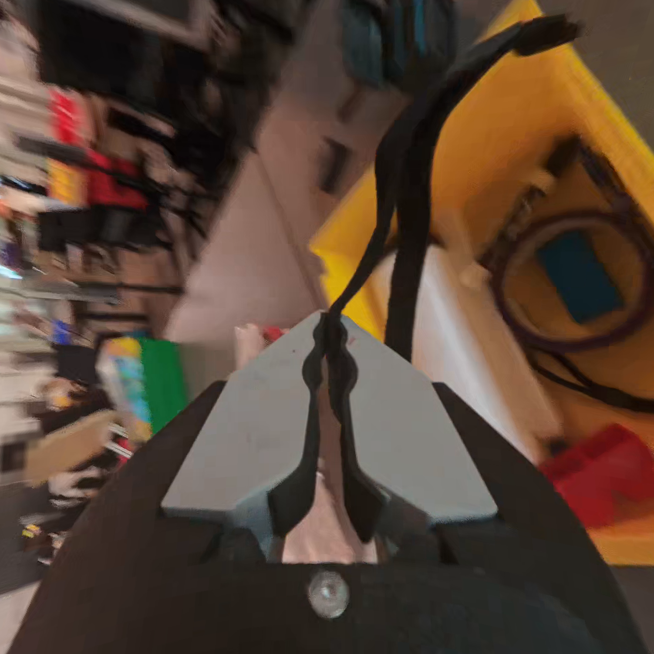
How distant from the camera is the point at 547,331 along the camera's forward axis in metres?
0.265

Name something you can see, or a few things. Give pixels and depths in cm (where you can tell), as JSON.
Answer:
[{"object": "dark ring", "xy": [574, 279]}, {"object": "red block", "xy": [601, 469], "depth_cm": 20.9}]

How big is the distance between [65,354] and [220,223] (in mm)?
1555

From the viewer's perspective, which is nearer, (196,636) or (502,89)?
(196,636)

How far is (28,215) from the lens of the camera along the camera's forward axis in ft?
13.239

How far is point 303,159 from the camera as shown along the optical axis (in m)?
0.514

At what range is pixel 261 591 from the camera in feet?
0.156

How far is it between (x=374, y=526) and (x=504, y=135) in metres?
0.286

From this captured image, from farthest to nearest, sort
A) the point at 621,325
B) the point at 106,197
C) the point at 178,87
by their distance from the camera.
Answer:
the point at 106,197, the point at 178,87, the point at 621,325

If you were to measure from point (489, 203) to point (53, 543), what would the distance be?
572.2 centimetres

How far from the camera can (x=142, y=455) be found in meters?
0.074

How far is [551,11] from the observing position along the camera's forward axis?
0.898ft

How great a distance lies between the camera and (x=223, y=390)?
9.3 cm

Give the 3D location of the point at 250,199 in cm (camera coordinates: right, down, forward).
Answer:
(-13.6, -21.9, 63.4)

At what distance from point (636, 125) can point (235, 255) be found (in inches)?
23.05

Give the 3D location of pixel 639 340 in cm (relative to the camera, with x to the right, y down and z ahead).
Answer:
(20.4, 1.0, 22.7)

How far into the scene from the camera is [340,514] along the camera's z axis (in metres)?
0.449

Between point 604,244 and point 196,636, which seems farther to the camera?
point 604,244
